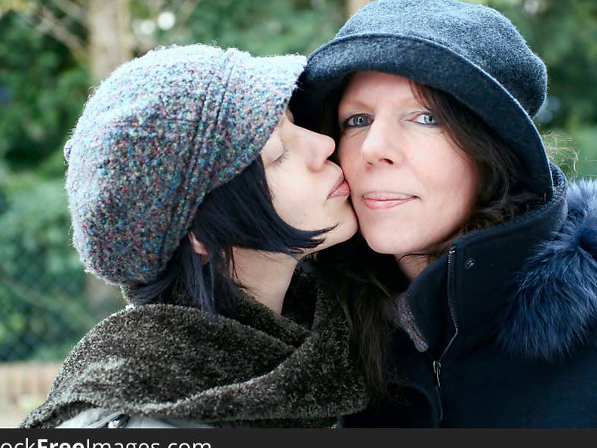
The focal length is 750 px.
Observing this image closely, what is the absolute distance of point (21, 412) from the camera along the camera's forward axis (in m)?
5.84

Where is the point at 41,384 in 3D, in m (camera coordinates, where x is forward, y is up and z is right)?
(5.97, -1.27, -2.04)

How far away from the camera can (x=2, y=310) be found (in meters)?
6.01

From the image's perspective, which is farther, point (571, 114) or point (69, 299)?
point (571, 114)

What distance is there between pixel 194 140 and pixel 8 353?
16.2 ft

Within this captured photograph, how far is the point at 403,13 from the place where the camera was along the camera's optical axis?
2.06 meters

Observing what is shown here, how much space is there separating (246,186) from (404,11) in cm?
66

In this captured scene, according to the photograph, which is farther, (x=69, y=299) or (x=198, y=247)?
(x=69, y=299)

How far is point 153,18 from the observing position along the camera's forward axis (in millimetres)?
6809

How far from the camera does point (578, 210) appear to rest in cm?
219

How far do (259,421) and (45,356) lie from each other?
182 inches

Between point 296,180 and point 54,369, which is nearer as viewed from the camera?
point 296,180

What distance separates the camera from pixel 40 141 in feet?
22.3

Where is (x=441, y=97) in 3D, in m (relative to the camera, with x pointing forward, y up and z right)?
(2.02, 0.34, 0.38)

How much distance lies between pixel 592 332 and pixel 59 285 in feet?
16.2

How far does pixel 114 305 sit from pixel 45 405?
433 centimetres

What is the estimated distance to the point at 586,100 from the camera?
25.3 ft

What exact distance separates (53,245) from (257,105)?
4.46 m

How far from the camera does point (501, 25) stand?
2.07 metres

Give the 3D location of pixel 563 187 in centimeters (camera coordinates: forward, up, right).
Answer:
(211, 10, 74)

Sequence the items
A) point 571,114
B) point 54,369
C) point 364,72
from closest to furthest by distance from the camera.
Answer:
point 364,72 < point 54,369 < point 571,114

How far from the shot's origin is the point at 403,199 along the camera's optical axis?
2.11 metres
